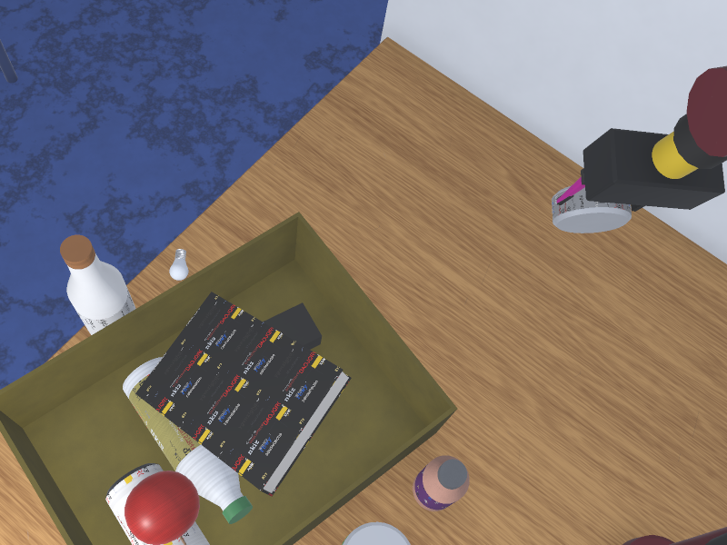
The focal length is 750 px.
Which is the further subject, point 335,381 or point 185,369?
point 185,369

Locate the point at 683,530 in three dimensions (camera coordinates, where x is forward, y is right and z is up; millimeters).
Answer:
(916, 393, -317)

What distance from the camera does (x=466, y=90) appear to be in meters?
1.169

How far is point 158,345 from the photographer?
3.069 ft

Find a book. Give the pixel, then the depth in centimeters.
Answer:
(243, 391), 76.3 centimeters

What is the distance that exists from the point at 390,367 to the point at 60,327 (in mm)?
1029

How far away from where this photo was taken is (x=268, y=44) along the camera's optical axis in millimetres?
2076

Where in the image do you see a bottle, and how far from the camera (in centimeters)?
(94,285), 77.8 centimeters

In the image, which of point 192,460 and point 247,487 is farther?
point 247,487

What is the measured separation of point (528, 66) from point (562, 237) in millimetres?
247

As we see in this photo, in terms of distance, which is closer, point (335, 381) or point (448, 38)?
point (335, 381)

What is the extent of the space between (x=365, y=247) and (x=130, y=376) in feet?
1.178

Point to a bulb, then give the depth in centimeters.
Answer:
(179, 265), 96.2 centimeters

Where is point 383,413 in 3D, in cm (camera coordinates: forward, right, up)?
(93.2, 2.4, -17.6)

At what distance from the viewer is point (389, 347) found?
885 millimetres

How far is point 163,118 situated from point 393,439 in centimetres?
130.4

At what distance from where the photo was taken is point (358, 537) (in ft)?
2.742

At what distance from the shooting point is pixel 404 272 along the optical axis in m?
1.021

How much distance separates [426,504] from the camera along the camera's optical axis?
869mm

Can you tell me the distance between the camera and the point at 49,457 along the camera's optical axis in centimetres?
86.5
